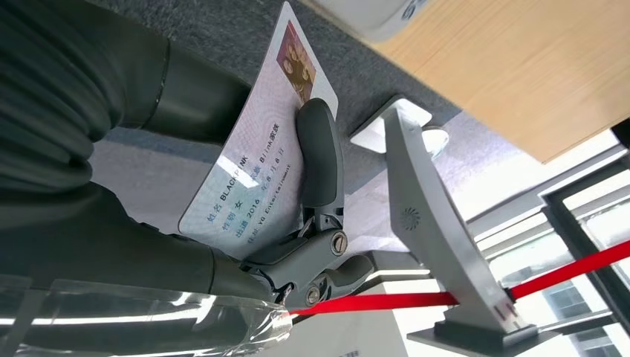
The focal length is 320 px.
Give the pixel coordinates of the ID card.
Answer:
(252, 160)

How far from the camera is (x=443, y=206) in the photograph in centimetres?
129.9

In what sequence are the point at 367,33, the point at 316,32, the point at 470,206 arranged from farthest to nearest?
1. the point at 470,206
2. the point at 316,32
3. the point at 367,33

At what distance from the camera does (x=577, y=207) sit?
309.8cm

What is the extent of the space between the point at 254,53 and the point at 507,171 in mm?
2165

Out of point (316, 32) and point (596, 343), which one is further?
point (596, 343)

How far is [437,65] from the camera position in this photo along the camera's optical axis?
0.286 m

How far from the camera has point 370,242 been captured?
2.977 metres

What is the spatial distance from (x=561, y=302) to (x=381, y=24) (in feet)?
12.215

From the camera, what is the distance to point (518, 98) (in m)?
0.361

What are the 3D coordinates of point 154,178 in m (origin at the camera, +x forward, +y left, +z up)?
(1.461, 0.730, 0.018)

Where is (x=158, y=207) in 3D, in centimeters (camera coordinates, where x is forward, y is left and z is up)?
(165.8, 80.8, -12.7)

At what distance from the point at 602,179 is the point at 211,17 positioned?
131.74 inches

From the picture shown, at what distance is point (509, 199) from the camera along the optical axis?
295.7cm

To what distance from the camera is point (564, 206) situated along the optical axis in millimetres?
3002

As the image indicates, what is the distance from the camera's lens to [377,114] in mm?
1430

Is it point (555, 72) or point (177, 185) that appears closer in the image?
point (555, 72)

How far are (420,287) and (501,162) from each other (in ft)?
5.378
